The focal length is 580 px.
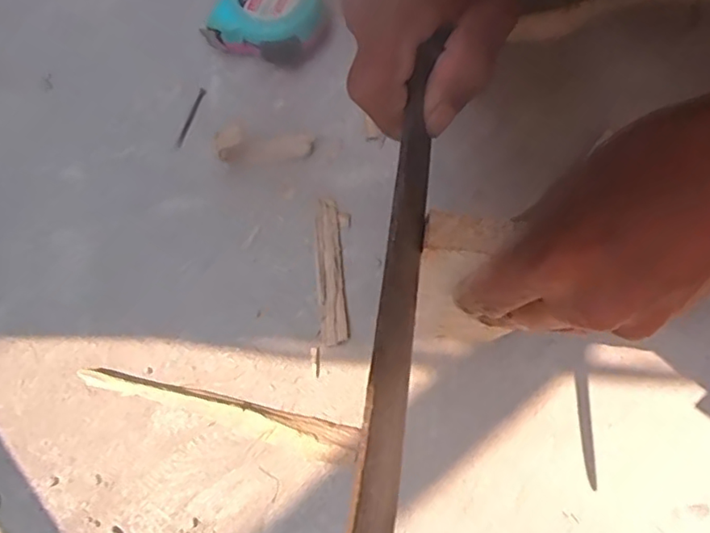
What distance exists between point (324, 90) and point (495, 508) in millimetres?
335

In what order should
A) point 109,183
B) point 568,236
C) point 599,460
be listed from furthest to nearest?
point 109,183
point 599,460
point 568,236

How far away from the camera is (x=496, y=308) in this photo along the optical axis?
0.236 m

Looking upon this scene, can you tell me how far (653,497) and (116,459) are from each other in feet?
1.246

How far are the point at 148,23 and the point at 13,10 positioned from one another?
0.115 m

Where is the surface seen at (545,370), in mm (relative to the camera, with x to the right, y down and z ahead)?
(137, 75, 415)

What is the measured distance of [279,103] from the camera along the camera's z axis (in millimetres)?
463

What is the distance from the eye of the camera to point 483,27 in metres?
0.238

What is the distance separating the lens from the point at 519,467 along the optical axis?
40.5 cm

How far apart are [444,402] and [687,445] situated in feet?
0.566

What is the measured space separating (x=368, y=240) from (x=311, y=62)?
0.509 ft

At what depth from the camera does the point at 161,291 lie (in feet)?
1.441

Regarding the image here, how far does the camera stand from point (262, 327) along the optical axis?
426mm

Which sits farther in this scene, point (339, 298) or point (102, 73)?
point (102, 73)

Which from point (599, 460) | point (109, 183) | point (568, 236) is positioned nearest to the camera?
point (568, 236)

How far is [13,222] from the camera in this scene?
45.3 cm

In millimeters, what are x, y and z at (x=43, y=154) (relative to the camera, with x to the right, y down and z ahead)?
(-245, -88, 465)

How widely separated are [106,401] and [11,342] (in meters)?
0.088

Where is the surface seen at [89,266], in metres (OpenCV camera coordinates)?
(-0.202, 0.000, 0.448)

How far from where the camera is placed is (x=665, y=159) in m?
0.200

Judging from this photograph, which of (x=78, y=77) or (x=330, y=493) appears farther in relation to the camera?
(x=78, y=77)

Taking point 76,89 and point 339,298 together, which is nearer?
point 339,298

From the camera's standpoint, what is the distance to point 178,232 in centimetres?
44.7
